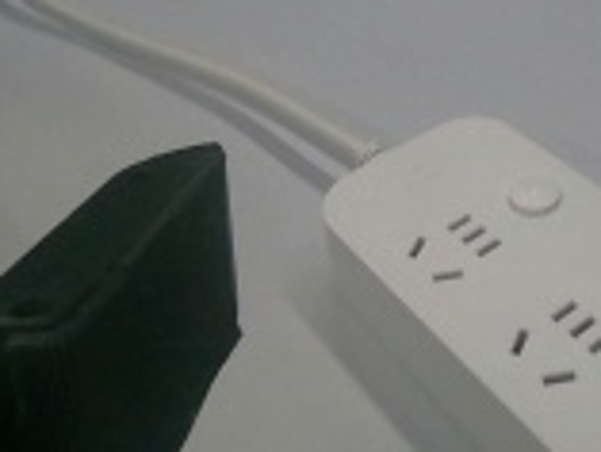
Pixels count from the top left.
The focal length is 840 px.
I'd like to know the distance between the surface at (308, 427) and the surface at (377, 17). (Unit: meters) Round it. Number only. 0.21
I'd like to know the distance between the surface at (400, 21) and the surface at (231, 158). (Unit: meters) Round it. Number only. 0.11
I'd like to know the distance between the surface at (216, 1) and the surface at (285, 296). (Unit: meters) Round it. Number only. 0.20
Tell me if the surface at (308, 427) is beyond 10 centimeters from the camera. Yes.
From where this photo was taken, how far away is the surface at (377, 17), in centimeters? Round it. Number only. 37
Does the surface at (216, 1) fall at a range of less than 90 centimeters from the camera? Yes.
